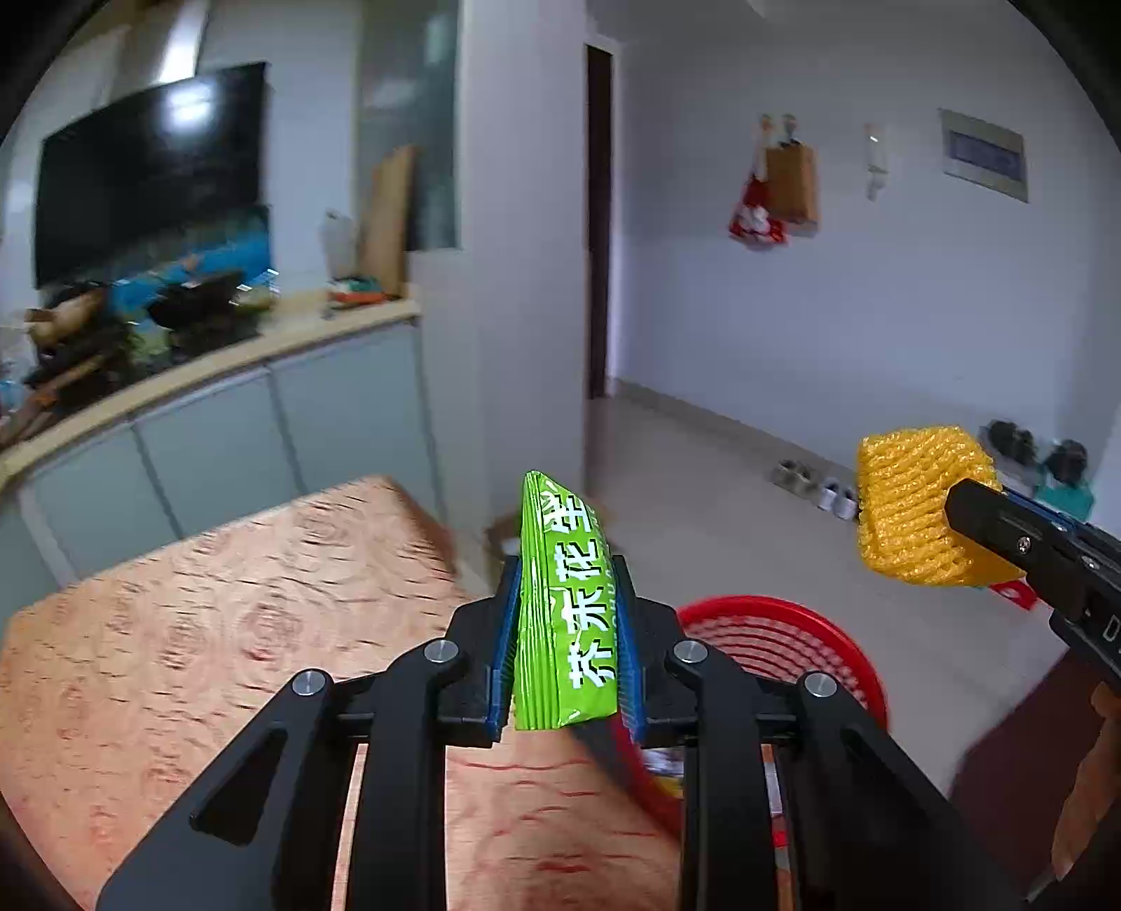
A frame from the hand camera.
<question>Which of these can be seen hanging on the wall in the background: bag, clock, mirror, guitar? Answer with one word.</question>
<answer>Bag</answer>
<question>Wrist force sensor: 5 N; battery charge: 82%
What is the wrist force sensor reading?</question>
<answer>5 N</answer>
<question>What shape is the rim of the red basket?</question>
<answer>Round</answer>
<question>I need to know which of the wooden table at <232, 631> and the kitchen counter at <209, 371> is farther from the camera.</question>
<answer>The kitchen counter is further.</answer>
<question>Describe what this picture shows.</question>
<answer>A gripper holds a green packet with white Chinese characters near a patterned table and a red basket, with a kitchen counter and a white wall behind, while a second gripper at the right holds a yellow textured item.</answer>
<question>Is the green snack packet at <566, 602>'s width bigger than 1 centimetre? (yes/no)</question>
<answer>Yes</answer>
